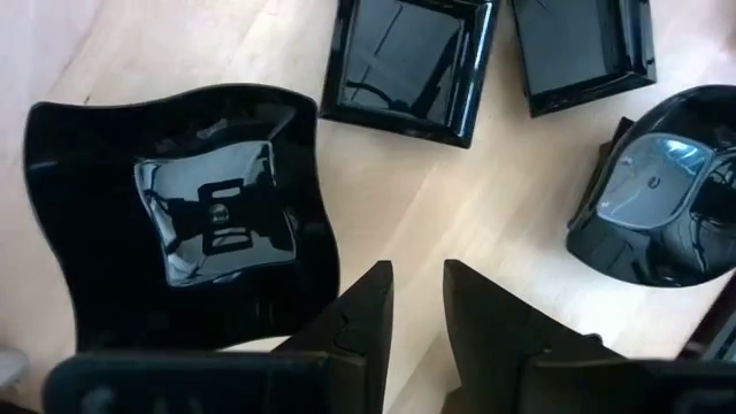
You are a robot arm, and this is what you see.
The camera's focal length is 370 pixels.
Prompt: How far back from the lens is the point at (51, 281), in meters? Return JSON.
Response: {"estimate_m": 0.147}

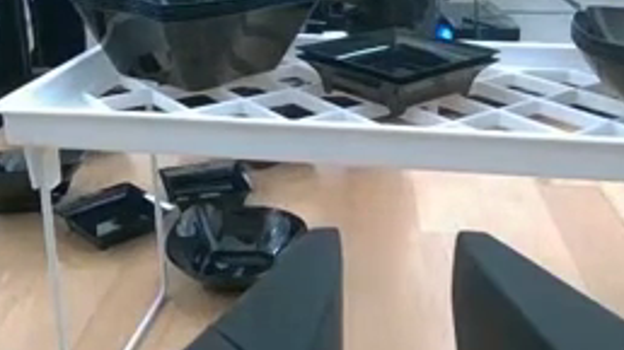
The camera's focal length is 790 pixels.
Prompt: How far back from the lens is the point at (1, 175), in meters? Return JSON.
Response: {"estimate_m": 0.549}

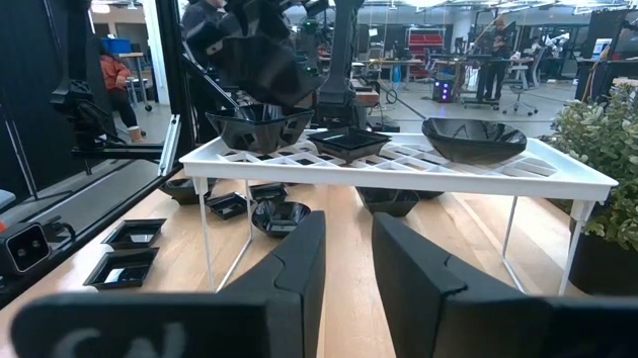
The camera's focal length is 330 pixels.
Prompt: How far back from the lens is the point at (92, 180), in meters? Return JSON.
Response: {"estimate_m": 2.374}

